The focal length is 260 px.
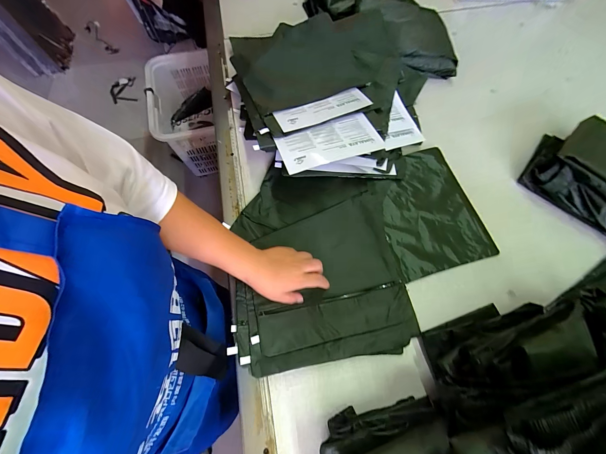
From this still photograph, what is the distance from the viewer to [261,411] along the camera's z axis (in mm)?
399

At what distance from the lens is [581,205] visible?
52.6 centimetres

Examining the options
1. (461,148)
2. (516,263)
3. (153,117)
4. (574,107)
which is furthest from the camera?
(153,117)

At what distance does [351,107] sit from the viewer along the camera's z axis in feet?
1.881

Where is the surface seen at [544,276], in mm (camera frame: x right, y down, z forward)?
(456, 94, 484)

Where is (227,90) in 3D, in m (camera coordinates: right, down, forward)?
(-0.192, -0.345, 0.649)

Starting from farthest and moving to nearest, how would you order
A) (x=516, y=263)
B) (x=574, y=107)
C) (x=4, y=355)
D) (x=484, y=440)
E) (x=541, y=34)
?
1. (x=541, y=34)
2. (x=574, y=107)
3. (x=516, y=263)
4. (x=484, y=440)
5. (x=4, y=355)

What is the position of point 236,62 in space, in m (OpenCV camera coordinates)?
(-0.160, -0.395, 0.616)

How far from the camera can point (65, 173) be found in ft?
0.623

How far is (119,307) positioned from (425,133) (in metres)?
0.674

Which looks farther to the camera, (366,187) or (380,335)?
(366,187)

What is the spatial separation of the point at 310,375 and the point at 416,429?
16.2cm

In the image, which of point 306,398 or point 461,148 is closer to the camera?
point 306,398

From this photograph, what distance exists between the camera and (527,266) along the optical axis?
1.617 feet

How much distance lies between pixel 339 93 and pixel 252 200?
0.323m

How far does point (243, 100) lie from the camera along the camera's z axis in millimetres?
606

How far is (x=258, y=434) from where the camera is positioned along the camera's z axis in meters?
0.387

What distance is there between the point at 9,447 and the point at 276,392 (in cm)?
33.4

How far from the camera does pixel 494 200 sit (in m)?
0.548

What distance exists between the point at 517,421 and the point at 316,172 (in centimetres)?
46.4

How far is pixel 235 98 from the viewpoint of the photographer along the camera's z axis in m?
0.636

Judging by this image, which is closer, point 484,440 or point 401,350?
point 484,440

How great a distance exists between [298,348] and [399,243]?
27.8 centimetres
